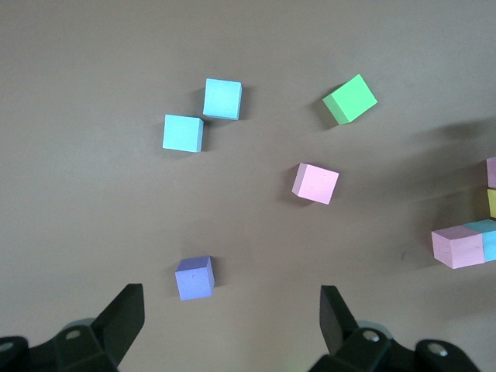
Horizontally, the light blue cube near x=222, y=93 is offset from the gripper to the left.
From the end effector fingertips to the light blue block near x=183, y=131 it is 41.0 centimeters.
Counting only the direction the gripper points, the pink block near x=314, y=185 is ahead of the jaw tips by 38.0 centimeters.
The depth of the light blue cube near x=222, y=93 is 51.8 centimeters.
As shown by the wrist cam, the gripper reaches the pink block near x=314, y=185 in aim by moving up.
